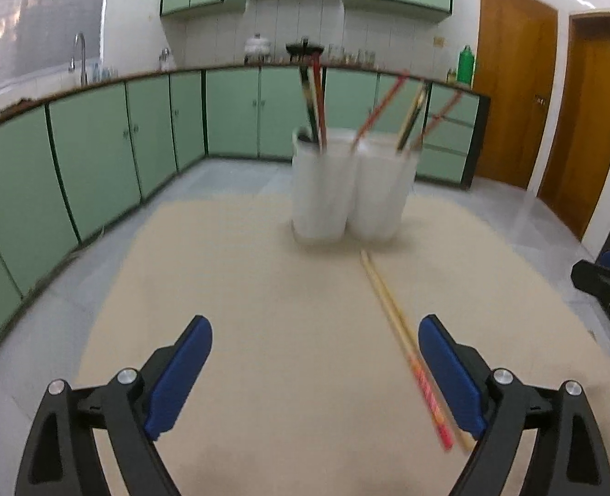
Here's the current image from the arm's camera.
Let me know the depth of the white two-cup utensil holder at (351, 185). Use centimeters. 31.3 centimeters
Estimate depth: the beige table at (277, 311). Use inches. 10.1 inches
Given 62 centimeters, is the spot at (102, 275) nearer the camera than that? no
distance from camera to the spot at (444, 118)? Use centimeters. 164.3 centimeters
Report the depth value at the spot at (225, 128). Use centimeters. 202.2 centimeters
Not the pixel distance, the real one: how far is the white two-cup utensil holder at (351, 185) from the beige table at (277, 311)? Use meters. 0.162 meters
